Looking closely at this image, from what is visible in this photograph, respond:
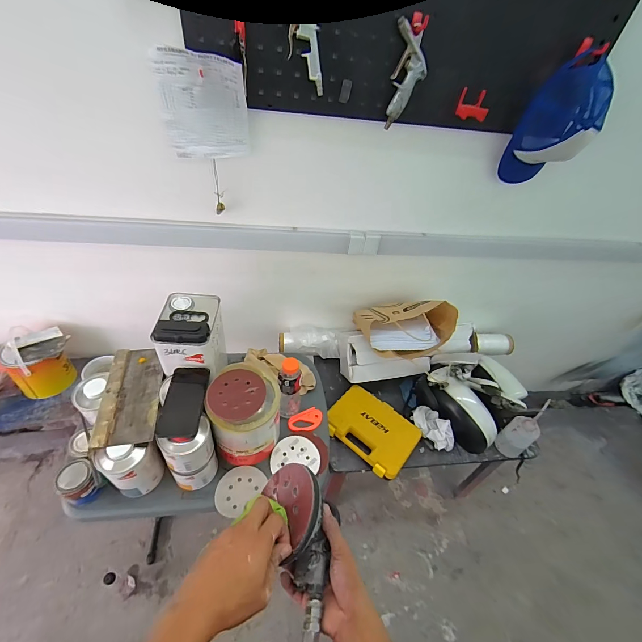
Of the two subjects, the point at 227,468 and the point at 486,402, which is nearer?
the point at 227,468

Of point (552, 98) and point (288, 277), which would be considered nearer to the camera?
point (552, 98)

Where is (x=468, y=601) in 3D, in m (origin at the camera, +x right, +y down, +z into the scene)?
(0.560, 1.063, 1.223)

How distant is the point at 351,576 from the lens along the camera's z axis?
0.414 m

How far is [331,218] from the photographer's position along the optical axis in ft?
4.347

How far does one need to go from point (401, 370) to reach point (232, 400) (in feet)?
1.919

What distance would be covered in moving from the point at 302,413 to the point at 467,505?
3.337 ft

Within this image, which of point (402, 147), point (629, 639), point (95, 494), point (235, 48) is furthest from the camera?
point (629, 639)

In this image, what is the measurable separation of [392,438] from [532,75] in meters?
1.005

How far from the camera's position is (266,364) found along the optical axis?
97.8cm

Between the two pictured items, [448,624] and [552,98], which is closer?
[552,98]

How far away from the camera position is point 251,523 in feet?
1.276

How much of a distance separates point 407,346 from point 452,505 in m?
0.872

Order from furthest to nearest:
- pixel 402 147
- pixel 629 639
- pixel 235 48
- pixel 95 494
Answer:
pixel 629 639 → pixel 402 147 → pixel 95 494 → pixel 235 48

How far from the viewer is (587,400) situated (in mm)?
1980

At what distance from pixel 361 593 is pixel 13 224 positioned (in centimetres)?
129.4

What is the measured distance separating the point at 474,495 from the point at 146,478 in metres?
1.365

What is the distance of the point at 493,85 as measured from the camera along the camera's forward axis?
2.473 ft

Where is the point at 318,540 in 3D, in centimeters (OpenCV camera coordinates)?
(-0.4, 31.0, 45.6)

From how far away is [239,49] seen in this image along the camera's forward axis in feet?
2.018

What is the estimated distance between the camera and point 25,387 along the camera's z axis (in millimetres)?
1090

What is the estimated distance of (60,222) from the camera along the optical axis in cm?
104.9

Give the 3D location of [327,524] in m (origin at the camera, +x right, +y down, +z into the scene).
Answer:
(0.009, 0.281, 0.446)
